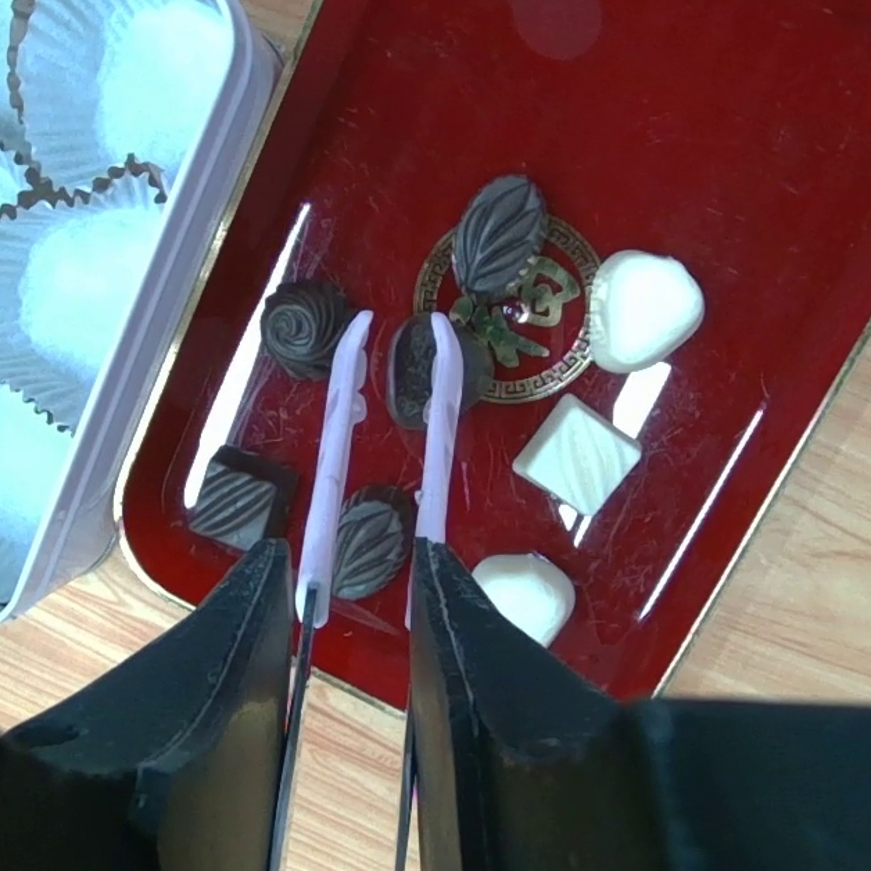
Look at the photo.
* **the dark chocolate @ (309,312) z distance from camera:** 25.0 cm
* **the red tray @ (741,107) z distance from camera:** 23.9 cm
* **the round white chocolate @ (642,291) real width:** 2.9 cm
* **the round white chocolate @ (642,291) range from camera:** 23.9 cm
